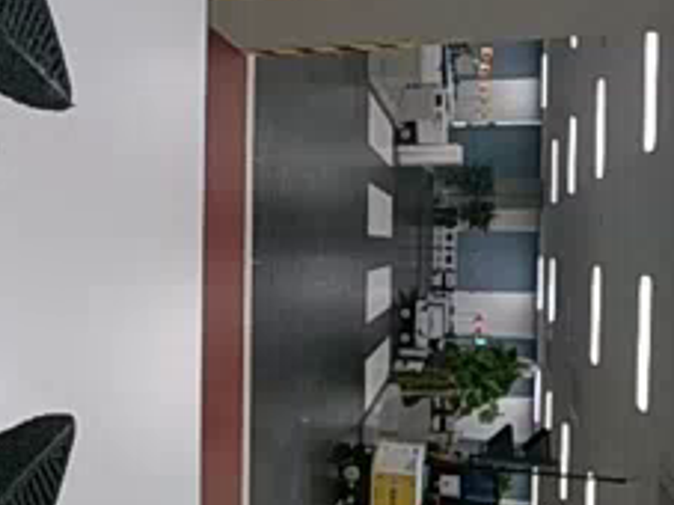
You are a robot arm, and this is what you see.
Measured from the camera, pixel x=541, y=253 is 9054 millimeters away.
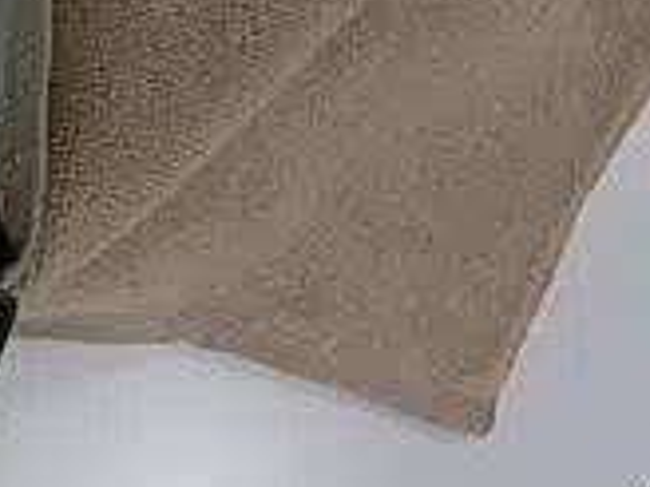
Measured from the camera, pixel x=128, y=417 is 312 millimeters away.
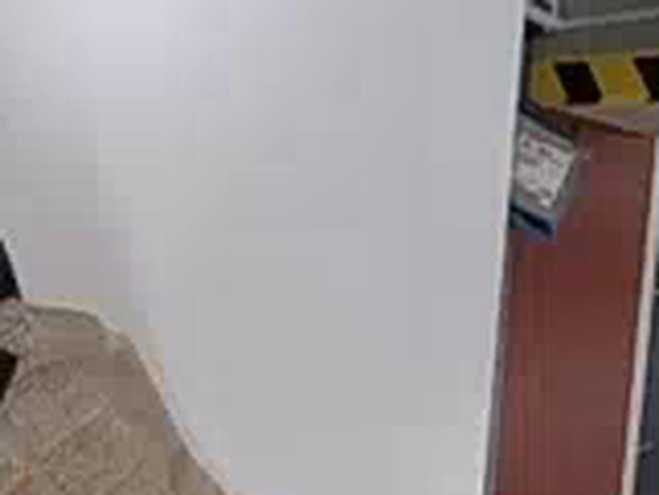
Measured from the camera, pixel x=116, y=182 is 270 millimeters away.
